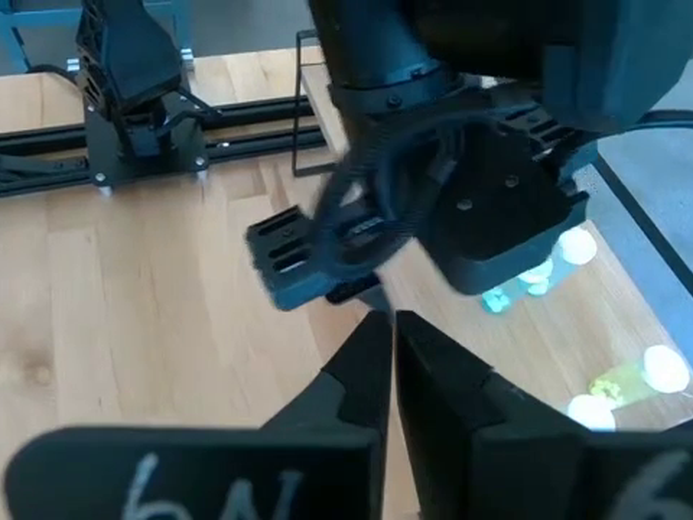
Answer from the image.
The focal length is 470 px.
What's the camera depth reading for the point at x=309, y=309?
roughly 0.488 m

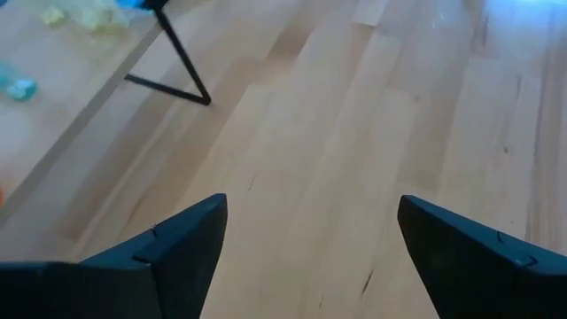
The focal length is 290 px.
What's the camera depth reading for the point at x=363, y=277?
roughly 0.302 m

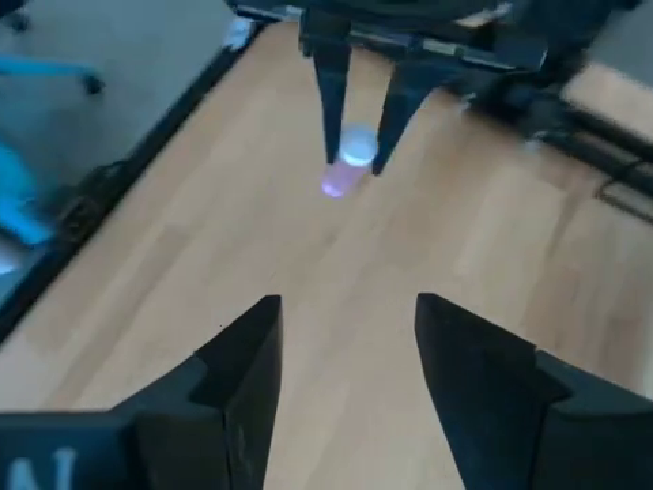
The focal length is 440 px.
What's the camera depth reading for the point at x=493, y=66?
roughly 0.261 m

